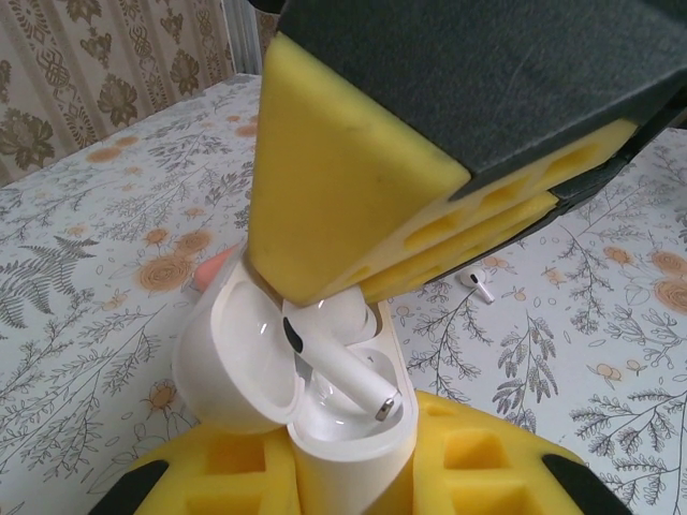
The depth of the charging case near column 347, row 450 is 6cm.
Measured point to point, the charging case near column 347, row 450 and the spot at column 199, row 65 are 79cm apart.
From the viewpoint of this photo, the spot at column 199, row 65 is 72cm away.
